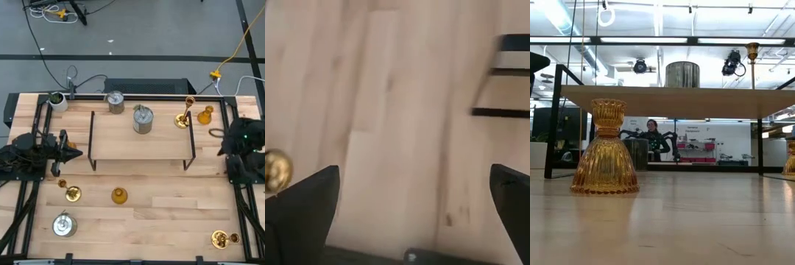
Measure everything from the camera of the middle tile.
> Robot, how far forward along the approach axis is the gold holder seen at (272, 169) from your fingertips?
It's 9.4 in.
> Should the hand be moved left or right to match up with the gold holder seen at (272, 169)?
I'm going with left.
